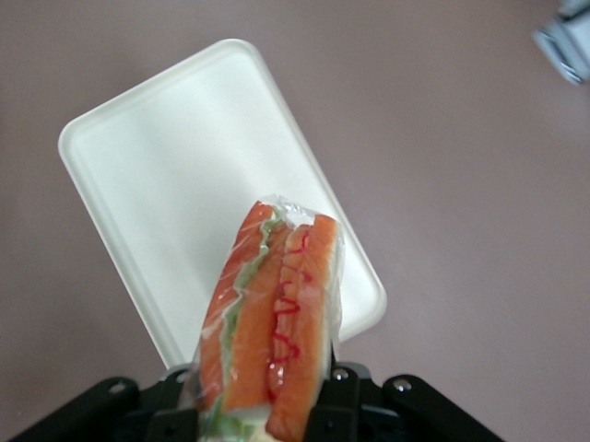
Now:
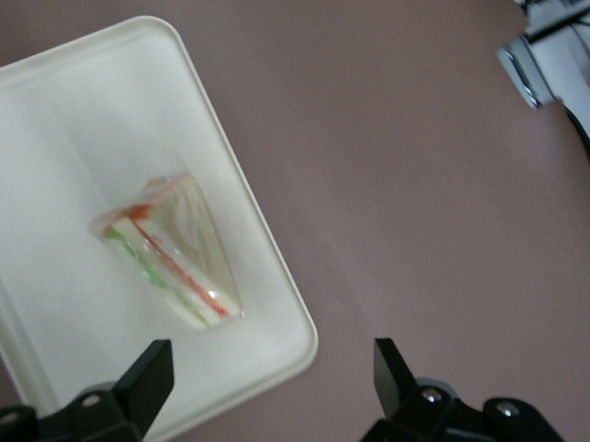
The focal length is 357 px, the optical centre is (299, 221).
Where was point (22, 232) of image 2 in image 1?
[146, 220]
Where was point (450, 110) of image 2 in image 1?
[492, 94]
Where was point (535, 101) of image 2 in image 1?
[577, 78]
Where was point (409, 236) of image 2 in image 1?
[461, 206]
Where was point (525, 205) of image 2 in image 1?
[568, 173]
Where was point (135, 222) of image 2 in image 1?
moved
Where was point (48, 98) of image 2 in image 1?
[158, 114]
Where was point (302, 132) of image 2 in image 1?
[362, 123]
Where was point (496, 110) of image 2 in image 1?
[536, 89]
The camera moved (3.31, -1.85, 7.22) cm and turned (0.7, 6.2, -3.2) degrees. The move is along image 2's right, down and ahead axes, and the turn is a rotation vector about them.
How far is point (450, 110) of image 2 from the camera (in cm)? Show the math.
In image 1: (492, 94)
Lens distortion: small
Without the rotation = (492, 94) rotated by (-0.7, -6.2, 3.2) degrees = (450, 115)
Parallax in y = 115 - 110 = 5 px, too small to triangulate
Depth ≈ 38.4 cm
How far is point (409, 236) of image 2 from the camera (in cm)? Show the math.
In image 1: (461, 206)
Lens distortion: small
Without the rotation = (461, 206) rotated by (-0.7, -6.2, 3.2) degrees = (417, 219)
Parallax in y = 219 - 236 = -17 px
Pixels from centre = 219 - 221 = -2 px
Depth = (focal length × move down - pixels from centre × move ahead) / parallax = (357 × (-1.85) - (-2) × 7.22) / (-17) = (-660.45 - (-14.44)) / (-17) = -646.01 / (-17) = 38.0 cm
